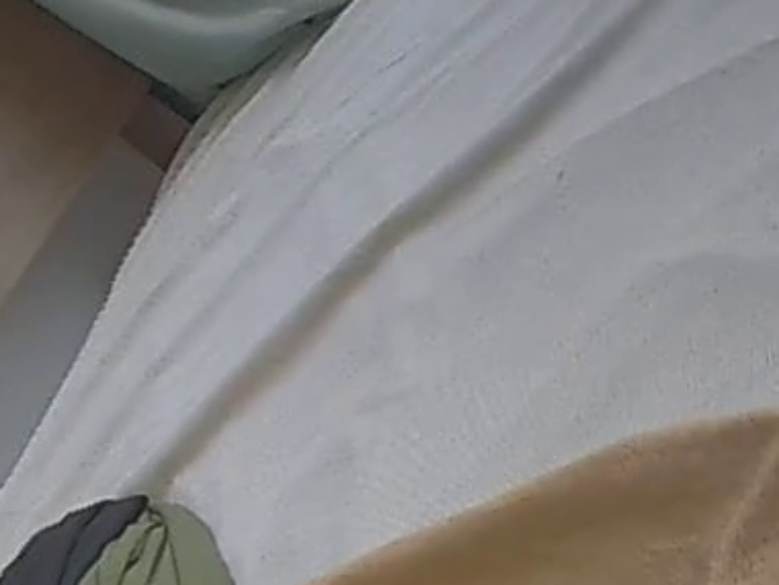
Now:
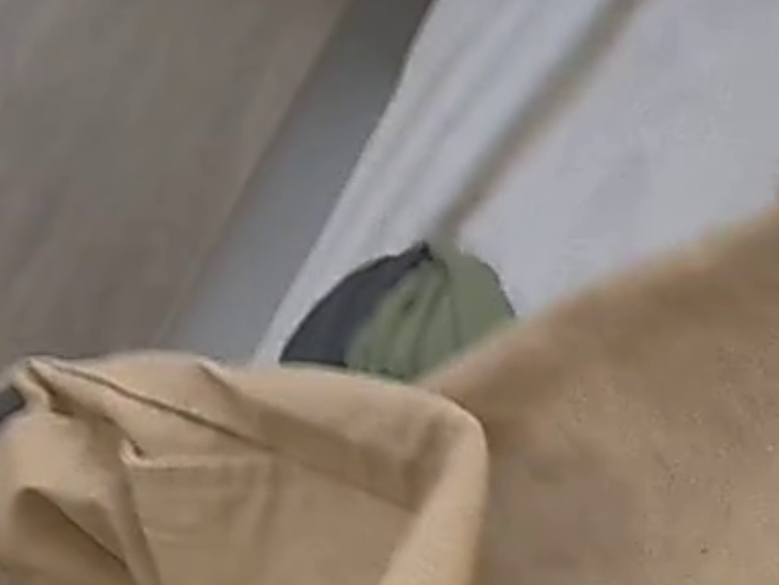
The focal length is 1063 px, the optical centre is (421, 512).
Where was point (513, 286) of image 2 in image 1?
[229, 549]
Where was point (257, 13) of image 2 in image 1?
out of view
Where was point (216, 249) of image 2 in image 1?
out of view
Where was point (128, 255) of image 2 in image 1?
out of view
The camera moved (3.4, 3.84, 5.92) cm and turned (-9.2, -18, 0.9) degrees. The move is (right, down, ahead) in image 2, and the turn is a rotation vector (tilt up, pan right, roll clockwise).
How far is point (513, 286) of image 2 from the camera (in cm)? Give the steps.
Match in image 1: (229, 549)
Lens distortion: small
Corrected for the turn = (229, 549) rotated by (9.2, 18, -0.9) degrees = (566, 377)
Disparity in y = 377 − 286 = 91 px
Pixels from centre = 377 − 512 = -135 px
Depth = (focal length × move down − pixels from centre × move ahead) ÷ disparity = (1063 × 3.84 − (-135) × 5.92) ÷ 91 = (4081.92 − (-799.2)) ÷ 91 = 4881.12 ÷ 91 = 53.6 cm
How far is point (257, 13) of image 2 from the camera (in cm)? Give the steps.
Match in image 1: out of view, so can't triangulate
Estimated depth ≈ 115.7 cm
